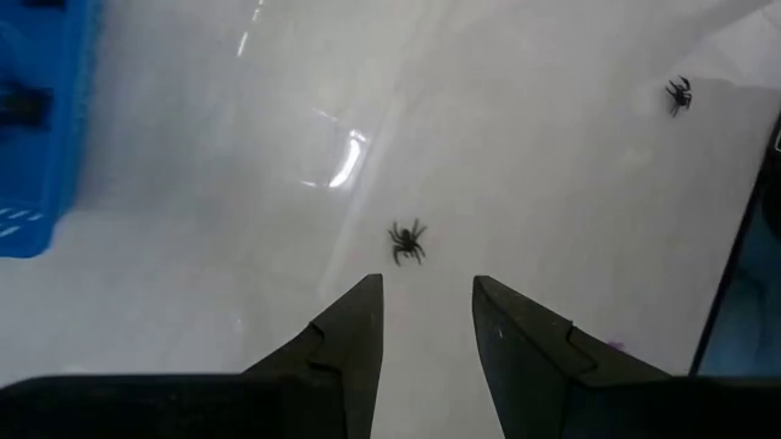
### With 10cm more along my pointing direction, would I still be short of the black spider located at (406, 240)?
Yes

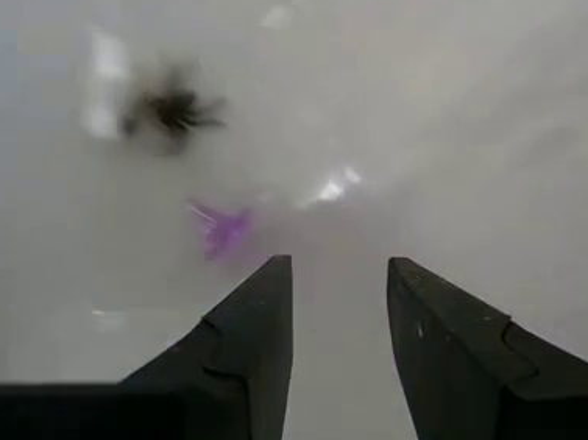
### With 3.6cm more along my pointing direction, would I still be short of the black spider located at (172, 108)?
Yes

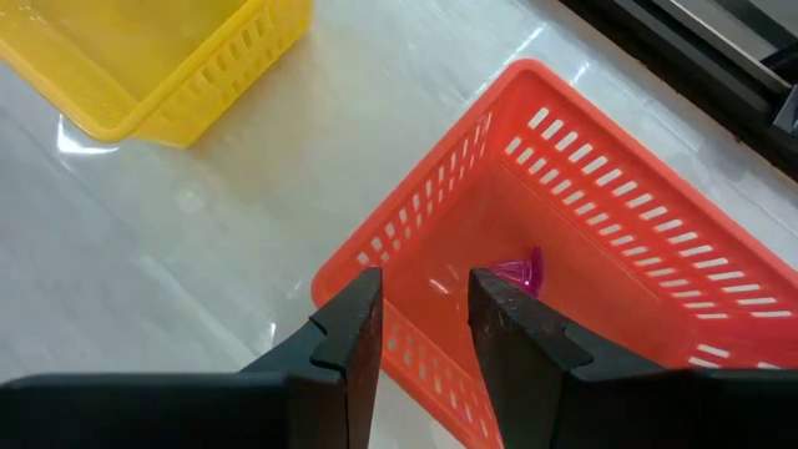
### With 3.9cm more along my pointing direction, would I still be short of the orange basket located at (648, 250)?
Yes

